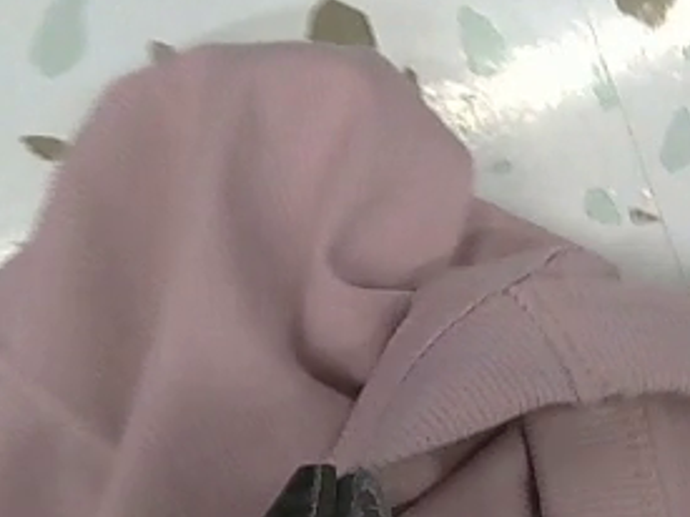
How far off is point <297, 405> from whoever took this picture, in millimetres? 196 millimetres.
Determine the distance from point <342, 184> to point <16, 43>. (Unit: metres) Around 0.093 metres, point to point.
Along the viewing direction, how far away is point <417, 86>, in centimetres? Roughly 23.2 centimetres from the viewpoint.
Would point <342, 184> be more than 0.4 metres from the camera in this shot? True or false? false
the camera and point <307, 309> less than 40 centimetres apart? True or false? true
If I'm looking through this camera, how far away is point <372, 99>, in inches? Depth: 8.1 inches.
